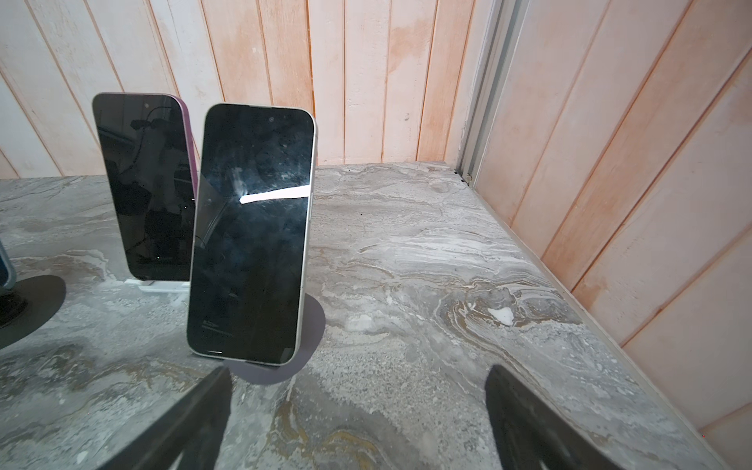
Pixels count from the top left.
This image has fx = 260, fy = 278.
where's the purple phone relative to the fingertips? xyz in centimeters, axes x right, y down, z forward
(-16.6, -13.0, 11.0)

